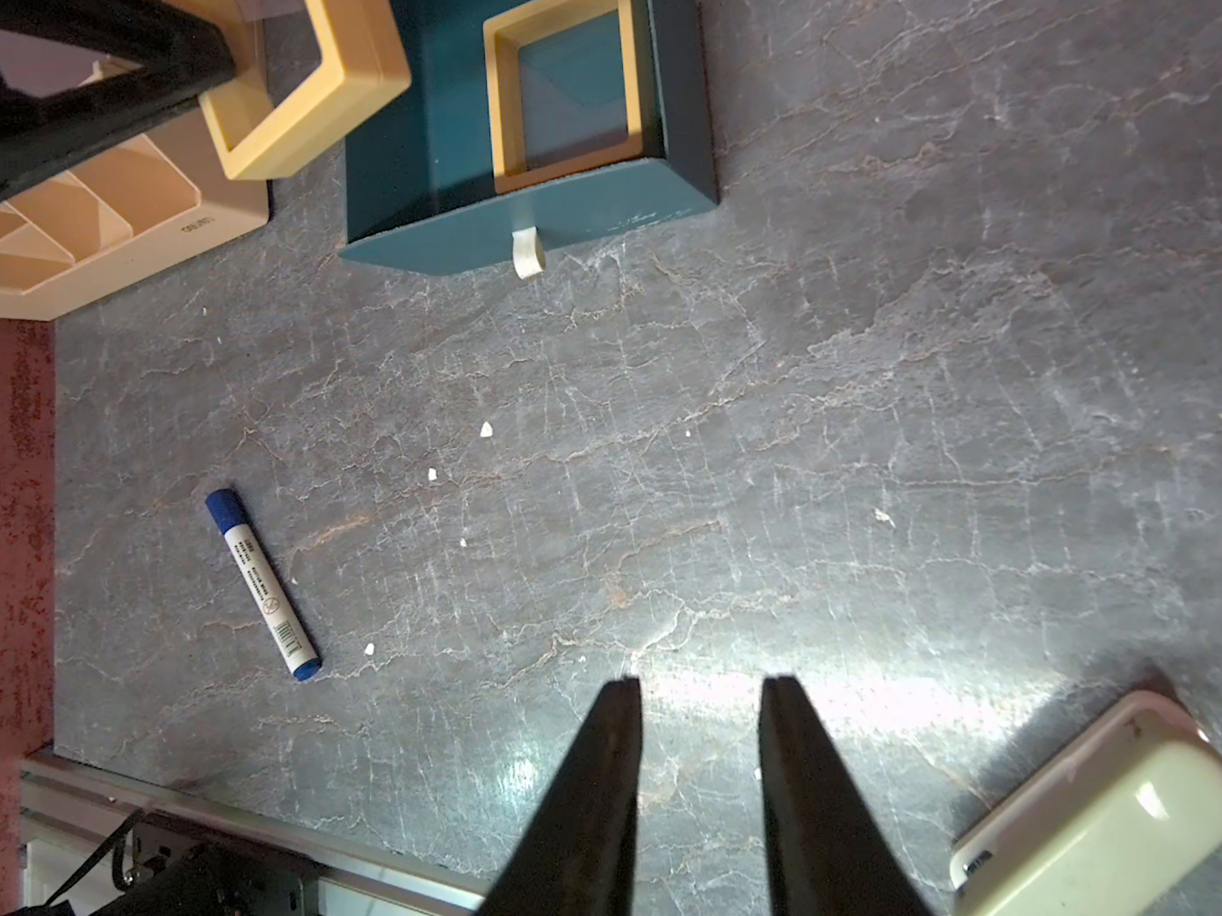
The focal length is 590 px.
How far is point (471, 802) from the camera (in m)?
0.335
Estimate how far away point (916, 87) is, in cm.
25.3
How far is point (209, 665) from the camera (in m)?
0.435
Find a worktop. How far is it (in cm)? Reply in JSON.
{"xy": [1045, 319], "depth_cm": 23.1}
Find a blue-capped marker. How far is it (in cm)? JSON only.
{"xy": [262, 584], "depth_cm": 39.6}
